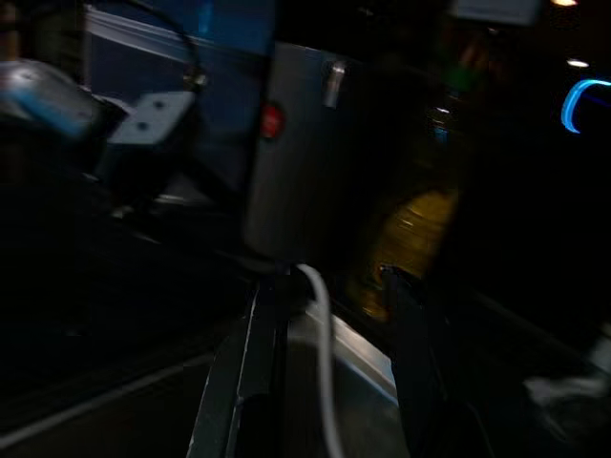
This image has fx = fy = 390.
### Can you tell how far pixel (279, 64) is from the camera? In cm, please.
I'd estimate 42.2 centimeters.

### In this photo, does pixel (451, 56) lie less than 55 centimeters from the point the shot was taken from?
Yes.

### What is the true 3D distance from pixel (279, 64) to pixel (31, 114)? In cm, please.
About 24.1 centimeters, straight-line.

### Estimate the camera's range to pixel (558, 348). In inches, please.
Estimated at 14.5 inches.

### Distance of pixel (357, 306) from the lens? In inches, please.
About 17.3 inches.

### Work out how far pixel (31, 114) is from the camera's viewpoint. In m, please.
0.283 meters.

